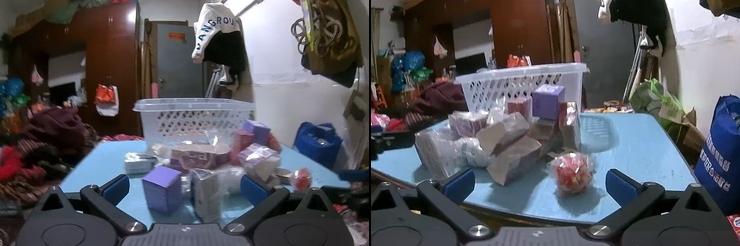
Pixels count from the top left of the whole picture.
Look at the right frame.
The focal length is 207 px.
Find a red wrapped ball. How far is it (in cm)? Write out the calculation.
Pixel: (572, 174)
Edges: (567, 152), (577, 193)
Size in pixels = √((577 − 567)² + (193 − 152)²) = 42 px
True size ≈ 4.5 cm
Depth = focal length × true size ÷ size in pixels = 207 × 4.5 ÷ 42 = 22.2 cm
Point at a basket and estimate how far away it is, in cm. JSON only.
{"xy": [521, 82], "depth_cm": 39.1}
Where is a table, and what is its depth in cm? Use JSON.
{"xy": [626, 141], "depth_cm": 33.8}
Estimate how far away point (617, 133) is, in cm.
37.5
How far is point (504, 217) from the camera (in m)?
0.19
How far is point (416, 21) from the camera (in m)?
2.90
